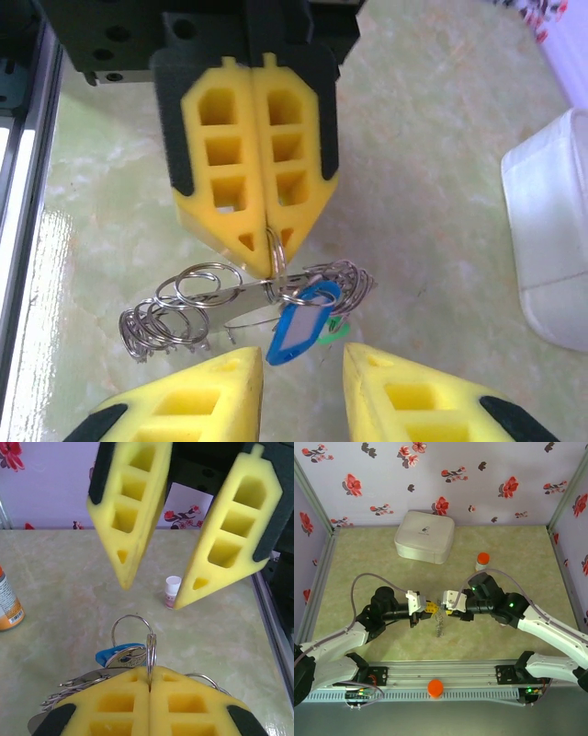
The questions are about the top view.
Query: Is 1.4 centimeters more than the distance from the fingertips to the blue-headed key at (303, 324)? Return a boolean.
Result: False
